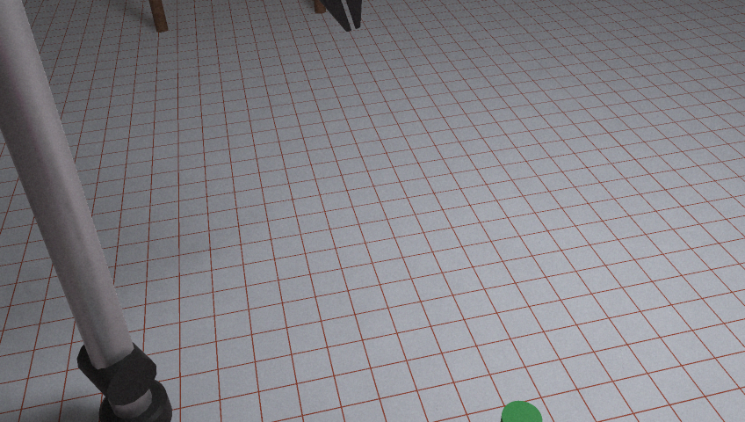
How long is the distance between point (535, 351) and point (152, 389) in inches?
17.08

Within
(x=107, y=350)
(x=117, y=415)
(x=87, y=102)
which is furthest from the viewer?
(x=87, y=102)

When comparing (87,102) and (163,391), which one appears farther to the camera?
(87,102)

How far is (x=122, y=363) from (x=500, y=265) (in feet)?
1.62

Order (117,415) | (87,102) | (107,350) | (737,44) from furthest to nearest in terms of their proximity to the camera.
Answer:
(737,44) → (87,102) → (117,415) → (107,350)

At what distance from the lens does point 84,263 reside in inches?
21.62

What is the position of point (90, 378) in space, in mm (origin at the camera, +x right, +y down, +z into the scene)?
(-274, 163, 635)

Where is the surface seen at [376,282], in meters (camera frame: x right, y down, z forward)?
(0.005, 0.095, 0.866)

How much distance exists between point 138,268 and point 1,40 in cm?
51.4

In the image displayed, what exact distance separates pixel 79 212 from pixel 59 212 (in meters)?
0.02

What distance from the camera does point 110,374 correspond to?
61.7 centimetres

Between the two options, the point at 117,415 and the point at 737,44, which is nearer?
the point at 117,415

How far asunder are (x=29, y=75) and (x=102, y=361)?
11.33 inches

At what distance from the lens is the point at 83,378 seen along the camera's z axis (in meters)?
0.76

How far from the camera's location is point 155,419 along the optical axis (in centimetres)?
67.5

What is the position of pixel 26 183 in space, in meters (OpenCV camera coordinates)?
(-0.263, -0.021, 0.497)

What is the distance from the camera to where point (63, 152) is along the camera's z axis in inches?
19.55

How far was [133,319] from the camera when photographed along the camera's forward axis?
0.83 metres

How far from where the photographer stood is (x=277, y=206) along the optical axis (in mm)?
1002

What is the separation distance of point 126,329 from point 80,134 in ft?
2.24

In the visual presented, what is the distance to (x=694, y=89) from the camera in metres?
1.25

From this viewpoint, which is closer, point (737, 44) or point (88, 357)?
point (88, 357)

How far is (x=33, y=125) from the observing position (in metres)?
0.47
